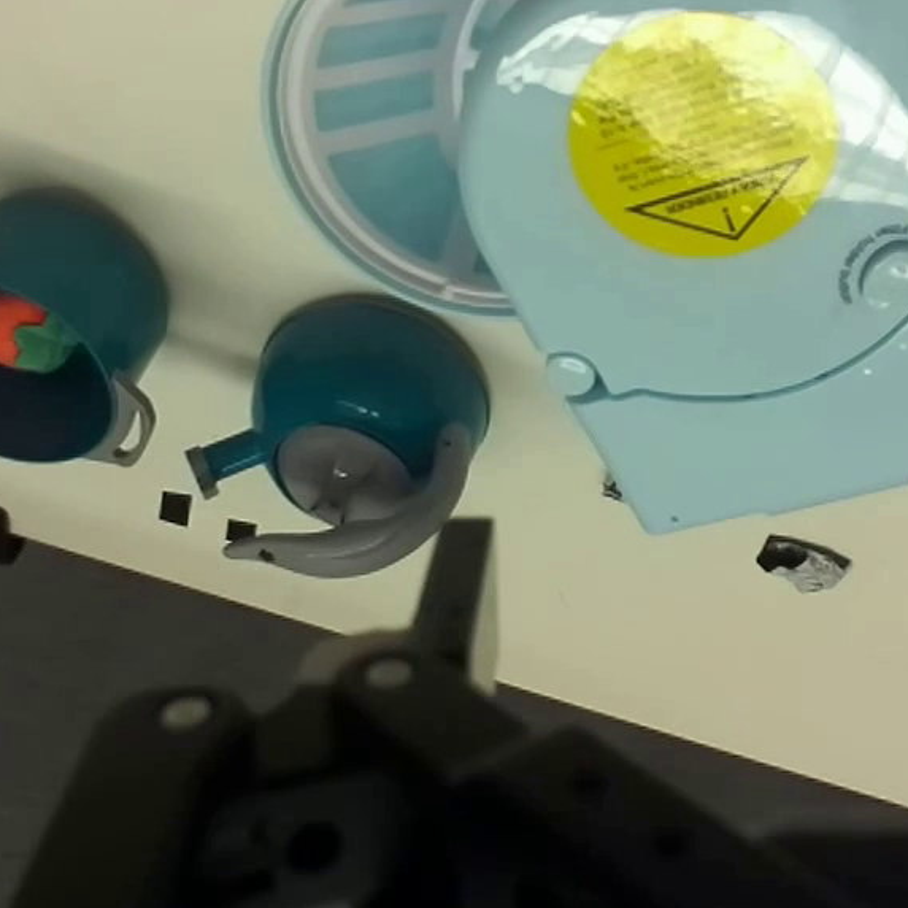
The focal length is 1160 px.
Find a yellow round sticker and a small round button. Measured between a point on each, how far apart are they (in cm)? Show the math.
Yellow round sticker: pixel (704, 132), depth ≈ 28.1 cm
Small round button: pixel (886, 283), depth ≈ 30.0 cm
Offset in the image plane ≈ 6.0 cm
Depth offset = 30.0 - 28.1 = 1.9 cm
Straight-line distance = √(offset in the image plane² + depth offset²) = √(6.0² + 1.9²) = 6.3 cm
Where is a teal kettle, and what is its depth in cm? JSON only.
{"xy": [364, 434], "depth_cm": 55.9}
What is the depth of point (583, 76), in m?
0.28
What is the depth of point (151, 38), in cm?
50.7
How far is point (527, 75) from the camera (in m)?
0.28
